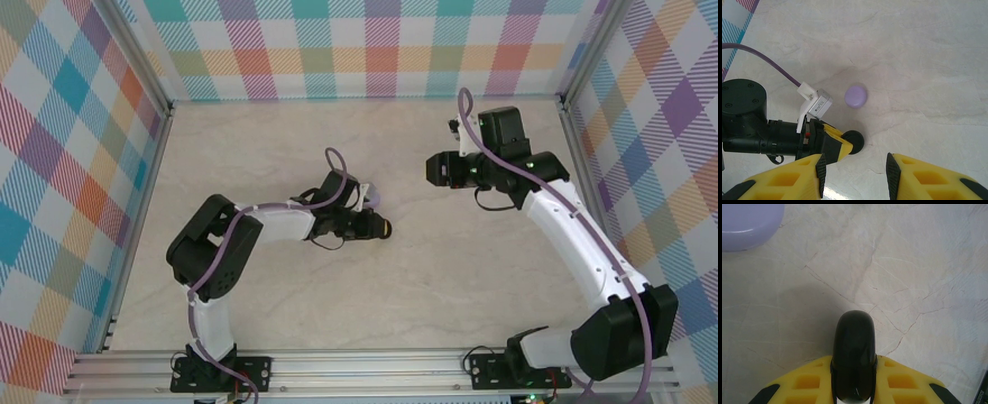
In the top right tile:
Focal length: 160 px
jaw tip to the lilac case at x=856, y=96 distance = 25.9 cm
